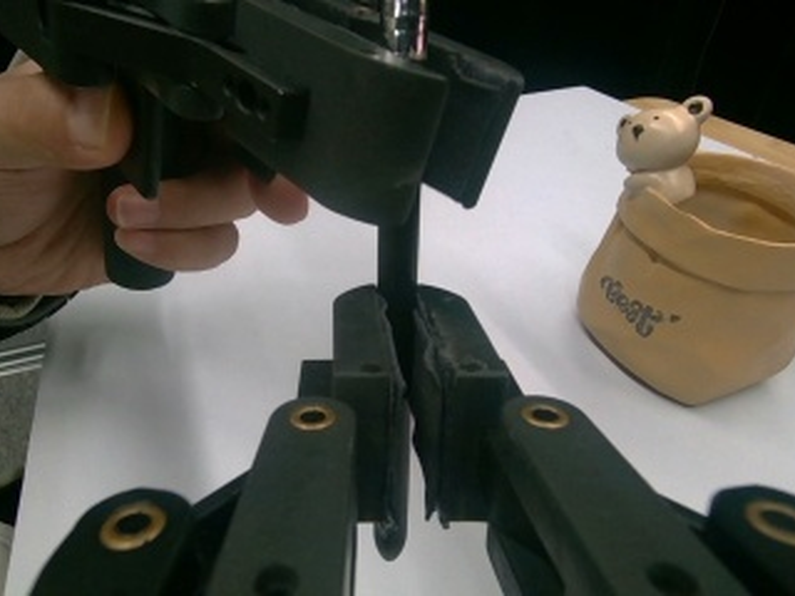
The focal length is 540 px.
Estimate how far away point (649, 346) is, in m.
0.213
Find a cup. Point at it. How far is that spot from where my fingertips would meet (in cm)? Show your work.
Where the fingertips would meet: at (392, 329), depth ≈ 11.2 cm
Cup: at (639, 301), depth ≈ 21.1 cm
Forward = object depth - fingertip depth = 21.1 - 11.2 = 9.9 cm
Right of the fingertips ≈ 10.5 cm
Down from the fingertips ≈ -0.5 cm
Total distance = √(forward² + right² + down²) = √(9.9² + 10.5² + (-0.5)²) = 14.4 cm
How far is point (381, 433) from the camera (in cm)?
7.3
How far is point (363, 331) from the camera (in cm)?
7.9
